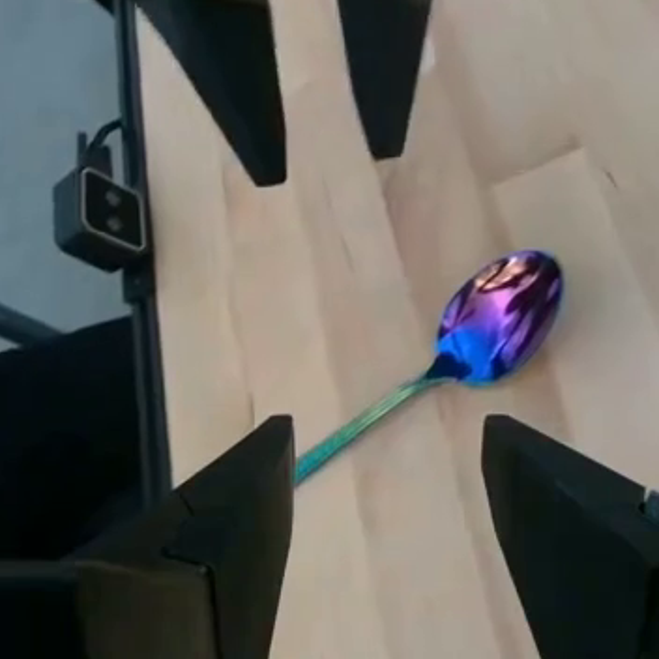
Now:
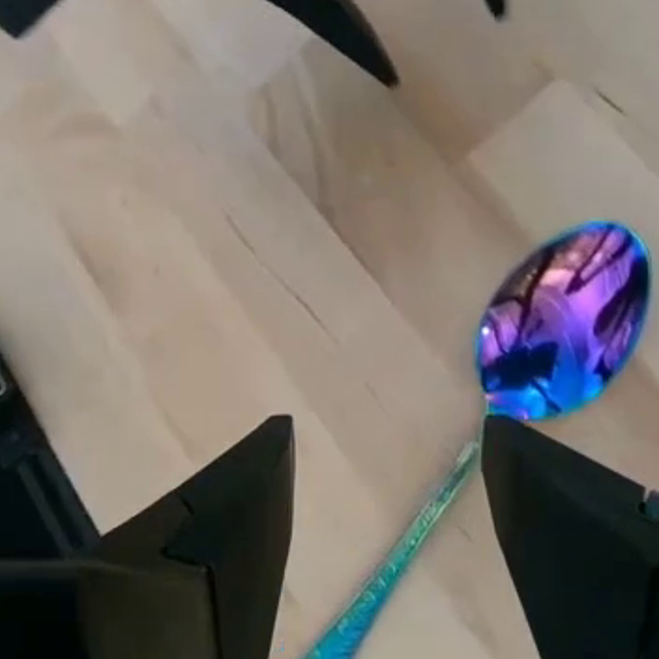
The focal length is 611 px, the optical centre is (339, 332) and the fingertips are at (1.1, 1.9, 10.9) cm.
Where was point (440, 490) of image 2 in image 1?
[378, 408]
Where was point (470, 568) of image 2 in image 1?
[376, 469]
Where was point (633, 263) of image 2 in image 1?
[556, 289]
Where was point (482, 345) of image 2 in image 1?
[440, 316]
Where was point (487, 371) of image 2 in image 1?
[436, 335]
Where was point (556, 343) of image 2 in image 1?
[479, 328]
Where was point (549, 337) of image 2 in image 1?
[476, 323]
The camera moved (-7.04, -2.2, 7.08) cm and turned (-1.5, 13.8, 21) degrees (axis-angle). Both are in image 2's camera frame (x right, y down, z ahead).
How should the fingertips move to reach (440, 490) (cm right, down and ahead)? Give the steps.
Same point in image 1: (378, 408)
Lens distortion: small
Without the rotation = (378, 408) rotated by (1.5, -13.8, -21) degrees = (255, 400)
Parallax in x = 255 − 440 = -185 px
Pixels from centre = 255 − 339 = -84 px
Depth = (focal length × move right − pixels from centre × move ahead) ÷ parallax = (611 × (-7.04) − (-84) × 7.08) ÷ (-185) = (-4301.44 − (-594.72)) ÷ (-185) = -3706.72 ÷ (-185) = 20.0 cm
Right of the camera = (x − centre x) × depth ÷ focal length = (440 − 339) × 20.0 ÷ 611 = 3.3 cm
Down from the camera = (y − centre y) × depth ÷ focal length = (490 − 332) × 20.0 ÷ 611 = 5.2 cm
From the fingertips = (right, down, depth) − fingertips = (3.3, 5.2, 20.0) − (1.1, 1.9, 10.9) = (2.2, 3.3, 9.1) cm
If I closed now, would that point be between the fingertips? no
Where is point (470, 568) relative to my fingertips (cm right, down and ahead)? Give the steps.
Same point in image 1: (376, 469)
Lens distortion: small
Without the rotation = (376, 469) rotated by (1.5, -13.8, -21) degrees = (275, 458)
Parallax in x = 275 − 470 = -195 px
Pixels from centre = 275 − 339 = -64 px
Depth = (focal length × move right − pixels from centre × move ahead) ÷ parallax = (611 × (-7.04) − (-64) × 7.08) ÷ (-195) = (-4301.44 − (-453.12)) ÷ (-195) = -3848.32 ÷ (-195) = 19.7 cm
Right of the camera = (x − centre x) × depth ÷ focal length = (470 − 339) × 19.7 ÷ 611 = 4.2 cm
Down from the camera = (y − centre y) × depth ÷ focal length = (568 − 332) × 19.7 ÷ 611 = 7.6 cm
From the fingertips = (right, down, depth) − fingertips = (4.2, 7.6, 19.7) − (1.1, 1.9, 10.9) = (3.1, 5.7, 8.8) cm
If I closed now, would that point be between the fingertips? no
